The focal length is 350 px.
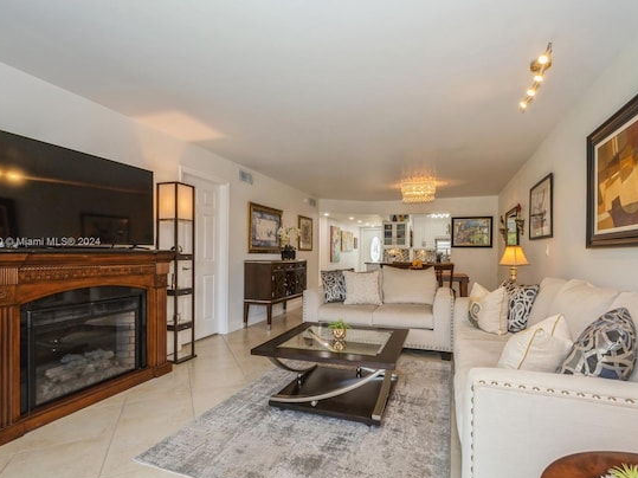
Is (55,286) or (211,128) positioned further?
(211,128)

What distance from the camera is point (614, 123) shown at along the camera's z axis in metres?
2.18

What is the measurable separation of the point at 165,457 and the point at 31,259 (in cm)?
147

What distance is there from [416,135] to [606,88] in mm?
1625

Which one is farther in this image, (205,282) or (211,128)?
(205,282)

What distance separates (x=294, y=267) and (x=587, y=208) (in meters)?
4.12

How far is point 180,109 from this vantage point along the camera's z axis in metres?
3.15

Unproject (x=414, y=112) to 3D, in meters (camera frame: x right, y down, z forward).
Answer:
(0.85, -1.12, 3.08)

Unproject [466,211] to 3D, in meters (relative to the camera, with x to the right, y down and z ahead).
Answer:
(3.35, -0.63, 7.78)

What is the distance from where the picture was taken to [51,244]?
2584 millimetres

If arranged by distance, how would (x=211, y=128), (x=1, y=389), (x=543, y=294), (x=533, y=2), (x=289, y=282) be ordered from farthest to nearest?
(x=289, y=282) > (x=211, y=128) > (x=543, y=294) > (x=1, y=389) > (x=533, y=2)

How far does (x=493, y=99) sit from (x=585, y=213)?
1.15 meters

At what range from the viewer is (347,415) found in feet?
7.36

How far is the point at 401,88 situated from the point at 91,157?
2.50 metres

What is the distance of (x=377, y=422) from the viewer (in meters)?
2.18

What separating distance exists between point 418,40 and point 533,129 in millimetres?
2166

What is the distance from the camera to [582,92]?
2675 mm

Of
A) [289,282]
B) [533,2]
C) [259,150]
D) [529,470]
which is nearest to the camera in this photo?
[529,470]

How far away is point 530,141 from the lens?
3.86 metres

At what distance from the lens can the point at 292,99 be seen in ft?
9.44

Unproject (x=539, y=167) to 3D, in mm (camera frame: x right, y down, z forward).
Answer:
(2602, -843, 4050)

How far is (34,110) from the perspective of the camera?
2668mm

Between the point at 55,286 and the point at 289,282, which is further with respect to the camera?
the point at 289,282
